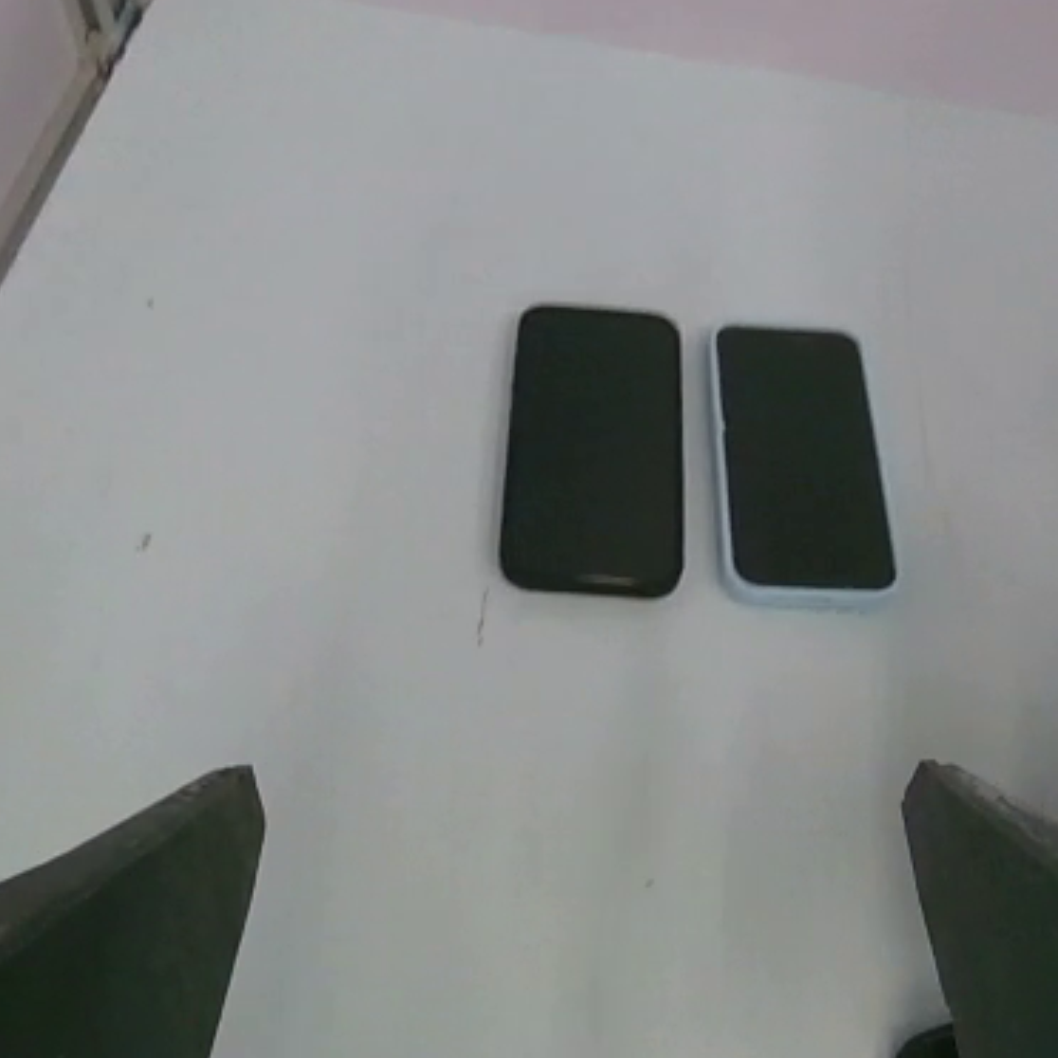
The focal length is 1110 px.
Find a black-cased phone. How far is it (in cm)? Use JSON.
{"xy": [592, 445], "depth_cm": 47.6}
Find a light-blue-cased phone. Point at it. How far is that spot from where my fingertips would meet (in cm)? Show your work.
Where the fingertips would meet: at (581, 767), depth ≈ 14.9 cm
Light-blue-cased phone: at (806, 462), depth ≈ 48.4 cm
Forward = object depth − fingertip depth = 48.4 − 14.9 = 33.5 cm
Right of the fingertips ≈ 9.3 cm
Down from the fingertips ≈ -9.3 cm
Total distance = √(forward² + right² + down²) = √(33.5² + 9.3² + (-9.3)²) = 36.0 cm
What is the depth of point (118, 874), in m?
0.104
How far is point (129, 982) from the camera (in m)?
0.106
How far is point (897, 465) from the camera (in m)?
0.502
